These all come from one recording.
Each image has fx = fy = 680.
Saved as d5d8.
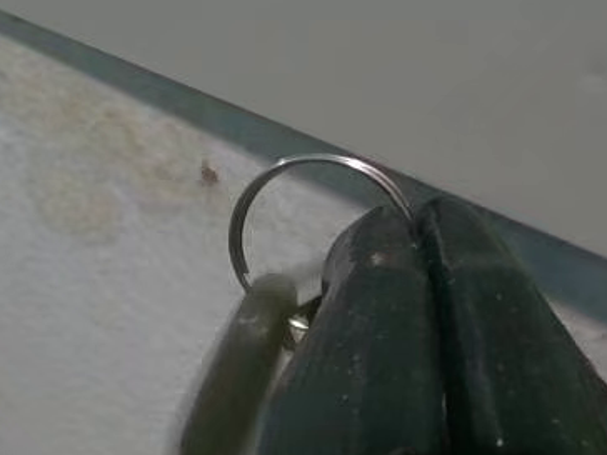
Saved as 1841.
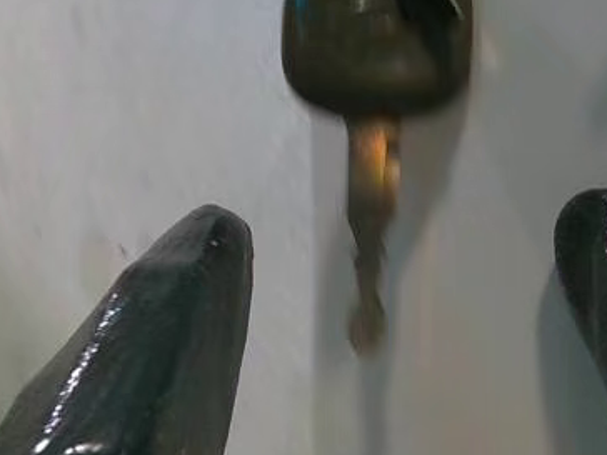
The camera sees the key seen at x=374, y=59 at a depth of eleven centimetres.
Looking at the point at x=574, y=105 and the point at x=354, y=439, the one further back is the point at x=354, y=439.
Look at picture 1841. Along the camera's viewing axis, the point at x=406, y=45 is eleven centimetres out.
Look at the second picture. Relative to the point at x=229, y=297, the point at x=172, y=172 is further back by seventeen centimetres.
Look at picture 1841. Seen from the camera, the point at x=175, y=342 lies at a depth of seven centimetres.
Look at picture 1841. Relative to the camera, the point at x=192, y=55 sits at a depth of twenty-two centimetres.
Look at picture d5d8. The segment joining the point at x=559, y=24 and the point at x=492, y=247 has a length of three centimetres.
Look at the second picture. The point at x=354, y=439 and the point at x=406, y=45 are ten centimetres apart.
